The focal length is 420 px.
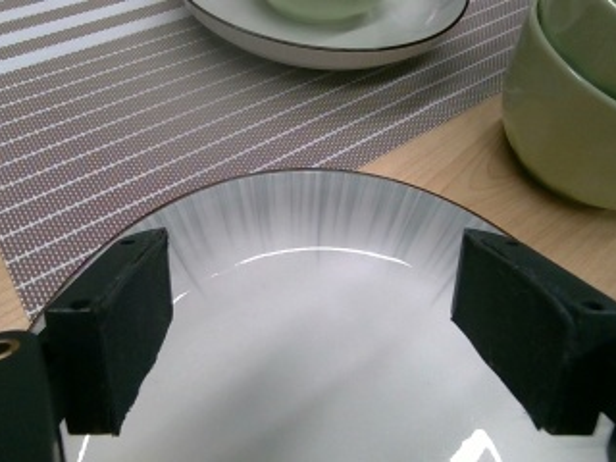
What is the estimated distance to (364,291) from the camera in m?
0.164

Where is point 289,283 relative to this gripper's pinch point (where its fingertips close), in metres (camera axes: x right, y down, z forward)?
(-0.008, 0.012, 0.046)

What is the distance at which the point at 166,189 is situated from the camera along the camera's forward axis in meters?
0.185

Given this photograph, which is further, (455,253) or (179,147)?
(179,147)

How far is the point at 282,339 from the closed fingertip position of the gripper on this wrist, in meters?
0.052

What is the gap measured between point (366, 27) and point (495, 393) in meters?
0.214

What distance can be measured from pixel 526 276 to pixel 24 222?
182mm

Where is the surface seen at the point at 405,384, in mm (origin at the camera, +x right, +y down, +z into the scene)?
(34, 55, 152)

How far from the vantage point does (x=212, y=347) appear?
14.7 centimetres

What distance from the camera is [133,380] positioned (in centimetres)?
7.5

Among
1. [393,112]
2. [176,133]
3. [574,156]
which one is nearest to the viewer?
[574,156]

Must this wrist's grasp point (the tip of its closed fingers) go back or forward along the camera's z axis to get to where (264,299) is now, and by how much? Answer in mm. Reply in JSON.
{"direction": "forward", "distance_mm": 43}

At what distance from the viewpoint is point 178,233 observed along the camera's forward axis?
0.139 meters

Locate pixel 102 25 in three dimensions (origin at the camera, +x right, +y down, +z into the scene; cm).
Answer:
(-12.3, -12.3, 24.0)

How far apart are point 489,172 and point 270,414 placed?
16.1 cm

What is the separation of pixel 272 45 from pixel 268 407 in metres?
0.166

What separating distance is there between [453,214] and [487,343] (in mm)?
69

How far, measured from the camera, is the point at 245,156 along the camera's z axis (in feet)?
0.663

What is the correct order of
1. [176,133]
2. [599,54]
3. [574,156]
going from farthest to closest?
1. [176,133]
2. [574,156]
3. [599,54]

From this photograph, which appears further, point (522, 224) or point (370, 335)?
point (522, 224)

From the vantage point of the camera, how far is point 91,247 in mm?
165

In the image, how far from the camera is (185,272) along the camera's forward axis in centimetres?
14.5

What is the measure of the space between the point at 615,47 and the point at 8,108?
257 mm

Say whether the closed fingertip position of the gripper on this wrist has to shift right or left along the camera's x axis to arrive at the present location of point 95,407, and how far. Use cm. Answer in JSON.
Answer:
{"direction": "left", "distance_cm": 3.5}

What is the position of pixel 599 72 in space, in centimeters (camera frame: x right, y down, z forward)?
(10.3, -5.6, 15.6)

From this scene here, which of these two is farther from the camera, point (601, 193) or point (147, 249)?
point (601, 193)

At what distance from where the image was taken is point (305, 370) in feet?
0.490
